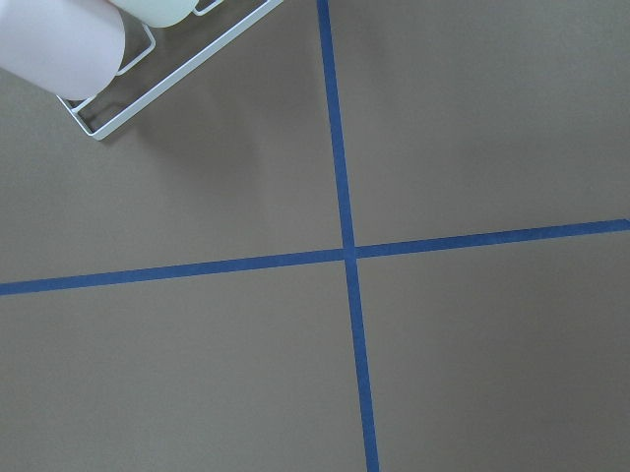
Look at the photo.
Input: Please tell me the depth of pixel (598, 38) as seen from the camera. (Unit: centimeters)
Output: 39.3 cm
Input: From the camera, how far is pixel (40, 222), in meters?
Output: 0.395 m
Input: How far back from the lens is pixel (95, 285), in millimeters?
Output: 390 mm
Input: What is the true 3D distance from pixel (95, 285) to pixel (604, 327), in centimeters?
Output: 42.7 cm
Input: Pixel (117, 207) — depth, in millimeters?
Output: 394 mm
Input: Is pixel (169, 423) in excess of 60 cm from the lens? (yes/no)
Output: No
